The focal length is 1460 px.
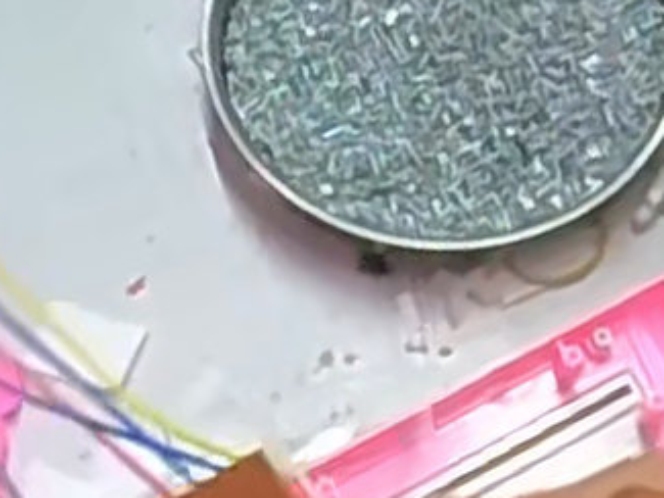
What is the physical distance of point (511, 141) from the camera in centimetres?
41.1

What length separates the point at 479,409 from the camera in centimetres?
36.8

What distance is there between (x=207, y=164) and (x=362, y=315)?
66mm

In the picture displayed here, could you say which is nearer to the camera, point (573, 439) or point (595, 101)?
point (573, 439)

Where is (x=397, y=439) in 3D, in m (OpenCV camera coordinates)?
(0.016, 0.048, 0.366)

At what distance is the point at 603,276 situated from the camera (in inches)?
16.13

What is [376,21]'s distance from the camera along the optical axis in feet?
1.405

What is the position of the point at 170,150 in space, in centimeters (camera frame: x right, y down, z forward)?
(-4.8, -2.9, 43.4)

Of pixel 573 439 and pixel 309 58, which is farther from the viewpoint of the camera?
pixel 309 58

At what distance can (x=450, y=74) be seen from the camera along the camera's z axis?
422 mm

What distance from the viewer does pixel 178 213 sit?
427mm

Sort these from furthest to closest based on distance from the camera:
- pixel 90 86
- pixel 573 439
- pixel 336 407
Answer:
pixel 90 86 → pixel 336 407 → pixel 573 439

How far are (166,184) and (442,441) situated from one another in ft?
0.395

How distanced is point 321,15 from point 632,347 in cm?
14.0

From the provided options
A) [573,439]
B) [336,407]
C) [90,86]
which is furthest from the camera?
[90,86]

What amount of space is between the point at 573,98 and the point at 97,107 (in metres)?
0.142

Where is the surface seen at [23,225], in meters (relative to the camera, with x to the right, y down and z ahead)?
(-0.088, -0.007, 0.424)

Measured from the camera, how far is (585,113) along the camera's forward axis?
1.332 feet

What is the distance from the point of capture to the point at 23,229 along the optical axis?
42.3cm

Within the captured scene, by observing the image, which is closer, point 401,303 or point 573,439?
point 573,439

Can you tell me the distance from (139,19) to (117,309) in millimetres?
95

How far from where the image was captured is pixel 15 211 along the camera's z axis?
426 millimetres

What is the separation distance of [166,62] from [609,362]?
167 millimetres
